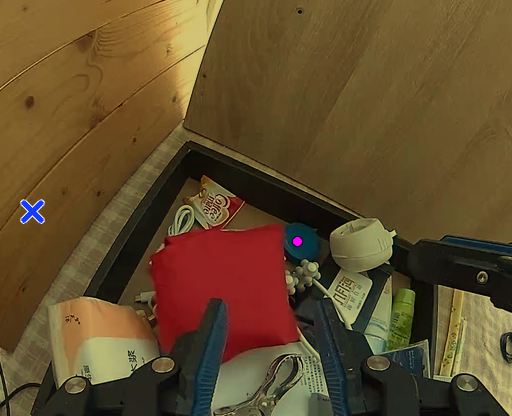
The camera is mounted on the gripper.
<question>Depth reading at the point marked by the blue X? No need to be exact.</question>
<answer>207 millimeters.</answer>
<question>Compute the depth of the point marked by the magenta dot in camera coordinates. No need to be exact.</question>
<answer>334 millimeters.</answer>
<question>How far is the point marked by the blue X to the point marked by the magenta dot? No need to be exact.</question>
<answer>273 millimeters.</answer>
